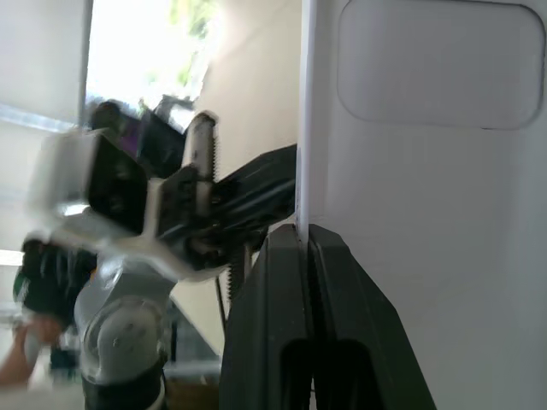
How far back from the lens is point (237,303) in cm? Write numbers in words.
Seven centimetres
How far back from the lens is point (510,93) in cm? Write numbers in words.
Eleven centimetres
How far back from the lens is point (433,239) in cm? Write numbers in words.
Eleven centimetres
